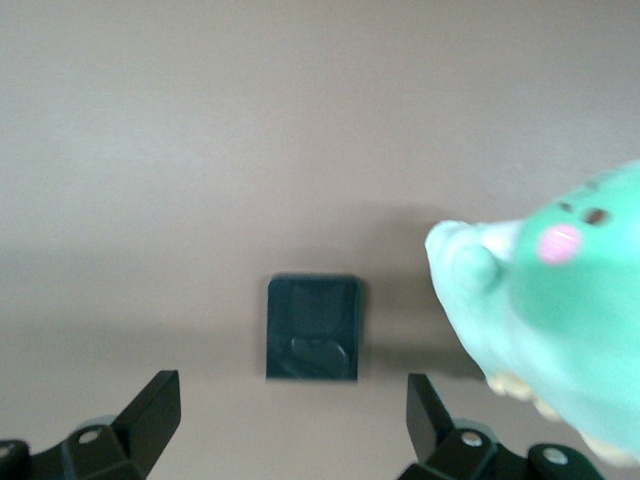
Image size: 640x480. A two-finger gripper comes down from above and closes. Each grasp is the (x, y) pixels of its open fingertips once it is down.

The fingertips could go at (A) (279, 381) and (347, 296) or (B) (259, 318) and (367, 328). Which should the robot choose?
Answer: B

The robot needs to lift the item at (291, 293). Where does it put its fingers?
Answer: [[257, 325], [369, 327]]

